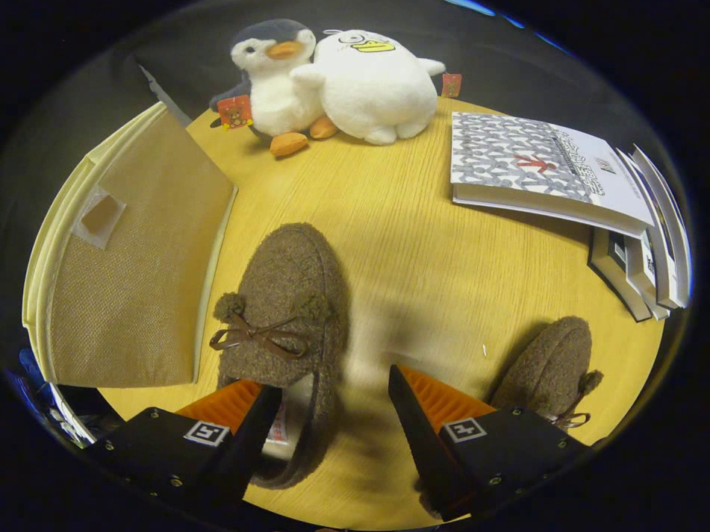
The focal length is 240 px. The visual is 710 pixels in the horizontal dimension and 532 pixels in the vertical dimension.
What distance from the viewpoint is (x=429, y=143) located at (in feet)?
0.93

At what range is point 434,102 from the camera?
231mm

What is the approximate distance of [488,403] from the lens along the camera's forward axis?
0.542 feet

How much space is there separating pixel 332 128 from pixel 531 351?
0.36 m

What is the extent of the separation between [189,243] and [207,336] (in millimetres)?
110

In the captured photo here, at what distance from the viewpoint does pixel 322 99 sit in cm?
22.1

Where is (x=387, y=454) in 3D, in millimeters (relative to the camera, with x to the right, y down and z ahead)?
(35, 192, 155)

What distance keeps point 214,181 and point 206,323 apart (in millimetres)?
180

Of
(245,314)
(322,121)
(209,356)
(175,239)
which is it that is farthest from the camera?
(322,121)

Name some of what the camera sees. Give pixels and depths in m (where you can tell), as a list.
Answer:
- brown fuzzy slipper (287, 310): 0.138 m
- wooden table (417, 250): 0.228 m
- white duck (373, 86)
- beige fabric storage box (137, 265): 0.131 m
- penguin (272, 78)

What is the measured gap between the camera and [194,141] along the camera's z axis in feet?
0.58

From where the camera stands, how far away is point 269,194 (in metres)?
0.27

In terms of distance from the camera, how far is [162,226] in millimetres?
156

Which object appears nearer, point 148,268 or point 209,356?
point 148,268

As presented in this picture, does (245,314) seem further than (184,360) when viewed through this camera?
No

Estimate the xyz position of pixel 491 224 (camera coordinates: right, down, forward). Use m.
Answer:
(0.147, -0.051, 0.230)

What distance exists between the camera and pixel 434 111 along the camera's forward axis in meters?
0.25

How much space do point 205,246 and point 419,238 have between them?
0.718 feet
